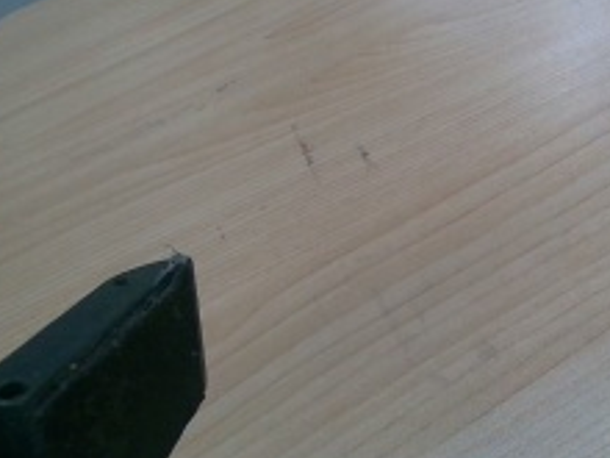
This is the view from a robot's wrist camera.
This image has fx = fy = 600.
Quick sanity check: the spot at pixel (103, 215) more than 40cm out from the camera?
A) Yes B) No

B

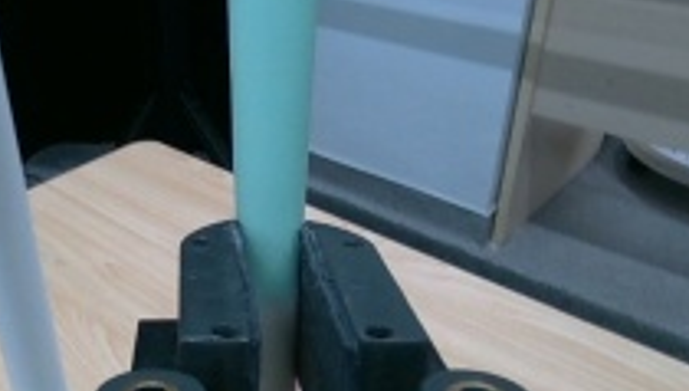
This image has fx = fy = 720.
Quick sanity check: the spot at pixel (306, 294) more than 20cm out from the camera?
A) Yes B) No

B

